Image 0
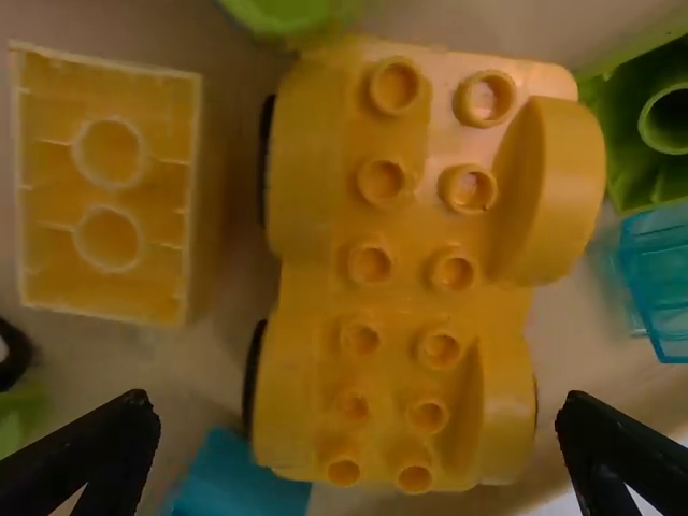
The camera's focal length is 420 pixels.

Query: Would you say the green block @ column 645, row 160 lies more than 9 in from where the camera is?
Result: No
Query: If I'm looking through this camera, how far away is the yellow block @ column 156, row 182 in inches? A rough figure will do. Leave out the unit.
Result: 3
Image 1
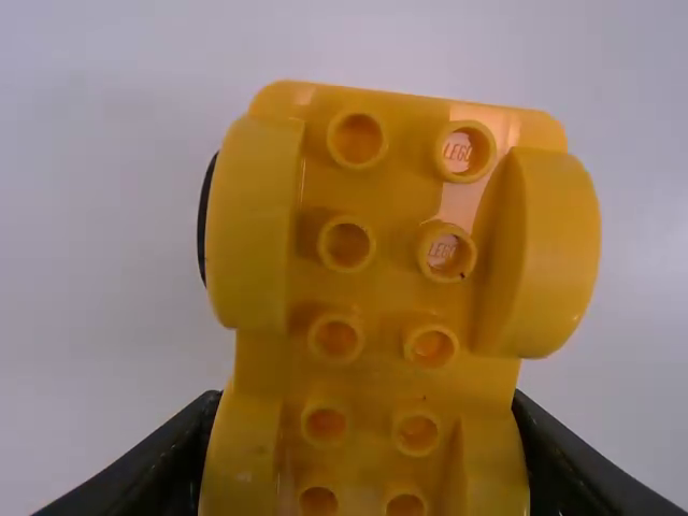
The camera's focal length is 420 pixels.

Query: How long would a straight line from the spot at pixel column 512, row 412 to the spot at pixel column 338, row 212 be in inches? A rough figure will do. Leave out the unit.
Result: 2
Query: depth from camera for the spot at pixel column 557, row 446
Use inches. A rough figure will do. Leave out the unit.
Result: 3
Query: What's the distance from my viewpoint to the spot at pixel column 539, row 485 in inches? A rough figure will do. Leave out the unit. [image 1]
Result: 2
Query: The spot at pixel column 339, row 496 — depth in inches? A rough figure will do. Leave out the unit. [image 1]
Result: 3
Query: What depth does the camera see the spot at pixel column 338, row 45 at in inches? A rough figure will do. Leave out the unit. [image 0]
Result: 3
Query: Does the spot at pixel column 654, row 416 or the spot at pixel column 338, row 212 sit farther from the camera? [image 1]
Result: spot at pixel column 654, row 416
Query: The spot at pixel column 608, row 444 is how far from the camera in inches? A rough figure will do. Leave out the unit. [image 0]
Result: 3
